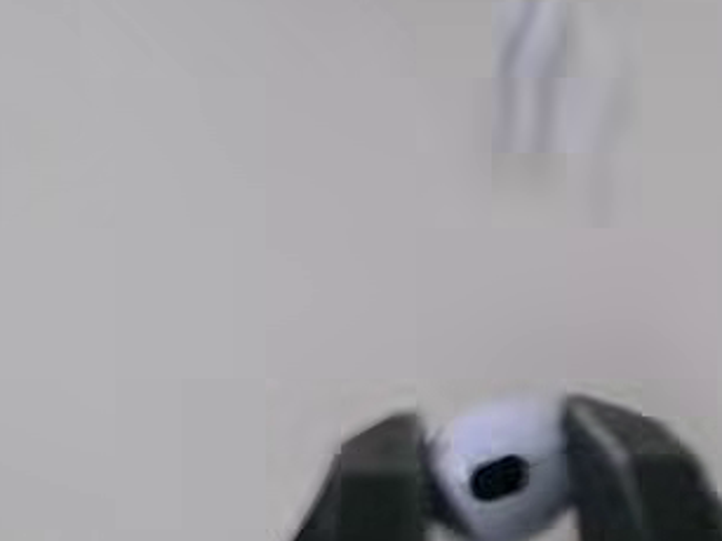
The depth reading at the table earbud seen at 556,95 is 17.5 cm.
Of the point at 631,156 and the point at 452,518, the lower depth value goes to the point at 452,518.
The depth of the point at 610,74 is 17.6 cm.
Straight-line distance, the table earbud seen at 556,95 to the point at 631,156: 1.8 cm.
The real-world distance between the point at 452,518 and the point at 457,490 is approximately 0.3 cm.
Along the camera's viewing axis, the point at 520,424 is 9.2 cm out.
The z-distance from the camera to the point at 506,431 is 9.1 cm.
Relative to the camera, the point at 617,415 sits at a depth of 8.9 cm.
